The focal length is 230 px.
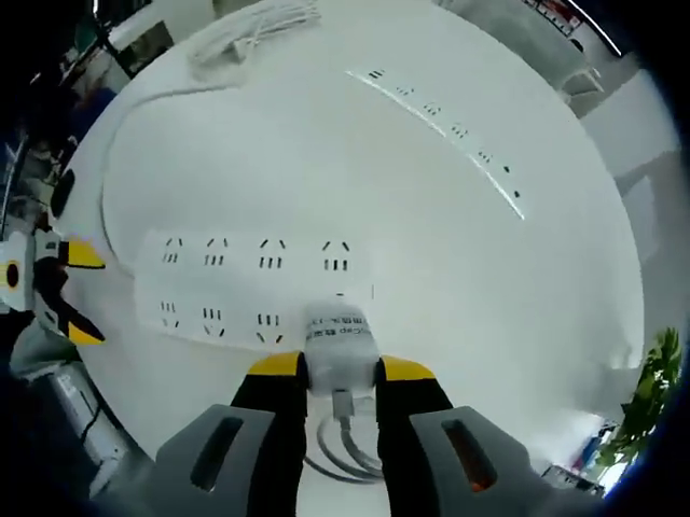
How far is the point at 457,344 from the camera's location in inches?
7.03

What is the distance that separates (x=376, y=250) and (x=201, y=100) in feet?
0.934

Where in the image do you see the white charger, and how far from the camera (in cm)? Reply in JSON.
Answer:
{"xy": [340, 339], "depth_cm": 10.6}

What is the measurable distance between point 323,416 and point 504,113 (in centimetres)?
44.6

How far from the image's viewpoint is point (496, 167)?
0.685 feet

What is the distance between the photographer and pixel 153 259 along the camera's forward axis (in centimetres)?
14.9

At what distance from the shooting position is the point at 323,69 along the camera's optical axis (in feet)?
0.691

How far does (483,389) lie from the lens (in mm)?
174

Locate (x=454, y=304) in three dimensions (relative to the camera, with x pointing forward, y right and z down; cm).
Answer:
(18.3, 9.8, 4.1)

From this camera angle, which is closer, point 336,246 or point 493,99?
point 336,246

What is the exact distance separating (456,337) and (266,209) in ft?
0.660

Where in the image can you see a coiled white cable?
(253, 27)

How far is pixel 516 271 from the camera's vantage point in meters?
0.193

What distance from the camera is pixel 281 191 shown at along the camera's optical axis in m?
0.185

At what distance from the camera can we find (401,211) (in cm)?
19.0

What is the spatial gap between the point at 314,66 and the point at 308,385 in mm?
326

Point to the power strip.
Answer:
[248, 285]

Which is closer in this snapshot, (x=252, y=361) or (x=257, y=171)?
(x=252, y=361)

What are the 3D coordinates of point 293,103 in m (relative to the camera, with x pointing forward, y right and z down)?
(0.199, -0.053, -0.166)
